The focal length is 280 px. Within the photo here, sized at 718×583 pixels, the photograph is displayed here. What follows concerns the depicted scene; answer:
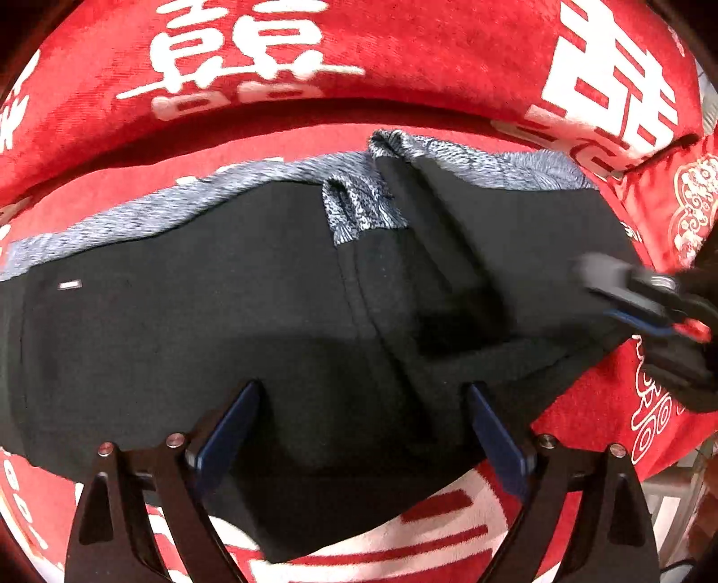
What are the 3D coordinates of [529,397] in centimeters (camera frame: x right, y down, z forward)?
(8.5, 4.6, 11.6)

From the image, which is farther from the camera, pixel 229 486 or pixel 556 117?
pixel 556 117

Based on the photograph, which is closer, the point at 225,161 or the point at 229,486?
the point at 229,486

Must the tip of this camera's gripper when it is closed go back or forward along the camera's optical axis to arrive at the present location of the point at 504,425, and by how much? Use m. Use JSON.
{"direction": "back", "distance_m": 0.054}

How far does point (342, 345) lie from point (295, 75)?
18.6 cm

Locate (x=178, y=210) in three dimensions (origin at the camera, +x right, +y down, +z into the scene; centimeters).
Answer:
(-11.3, -5.9, 13.6)

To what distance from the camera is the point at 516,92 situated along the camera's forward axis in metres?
0.167

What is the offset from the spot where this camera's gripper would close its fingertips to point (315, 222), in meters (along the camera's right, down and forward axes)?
(-0.024, -0.080, 0.011)

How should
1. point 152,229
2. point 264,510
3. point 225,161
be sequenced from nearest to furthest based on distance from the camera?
1. point 264,510
2. point 152,229
3. point 225,161

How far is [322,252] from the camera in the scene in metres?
0.137

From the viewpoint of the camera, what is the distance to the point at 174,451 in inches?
2.40

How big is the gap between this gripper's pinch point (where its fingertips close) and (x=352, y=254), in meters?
0.060

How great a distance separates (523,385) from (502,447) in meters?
0.054

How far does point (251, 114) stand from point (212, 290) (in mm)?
158

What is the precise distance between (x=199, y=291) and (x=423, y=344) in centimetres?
11.6

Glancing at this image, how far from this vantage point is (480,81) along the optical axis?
0.526ft

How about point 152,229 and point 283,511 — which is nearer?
point 283,511

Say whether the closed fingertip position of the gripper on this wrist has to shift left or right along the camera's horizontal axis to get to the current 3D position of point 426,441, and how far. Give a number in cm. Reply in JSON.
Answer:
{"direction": "right", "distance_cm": 3.0}

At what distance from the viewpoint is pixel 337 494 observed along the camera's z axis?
0.106 m

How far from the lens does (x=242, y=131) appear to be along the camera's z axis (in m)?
0.186

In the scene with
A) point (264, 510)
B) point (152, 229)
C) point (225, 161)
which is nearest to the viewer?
point (264, 510)

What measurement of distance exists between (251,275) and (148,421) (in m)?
0.101

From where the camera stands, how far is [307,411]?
11.4 cm

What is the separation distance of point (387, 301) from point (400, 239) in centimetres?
3.2

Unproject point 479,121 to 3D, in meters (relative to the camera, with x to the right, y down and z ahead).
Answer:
(0.121, -0.190, 0.219)

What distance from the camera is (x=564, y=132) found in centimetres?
21.7

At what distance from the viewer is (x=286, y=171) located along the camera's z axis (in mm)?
143
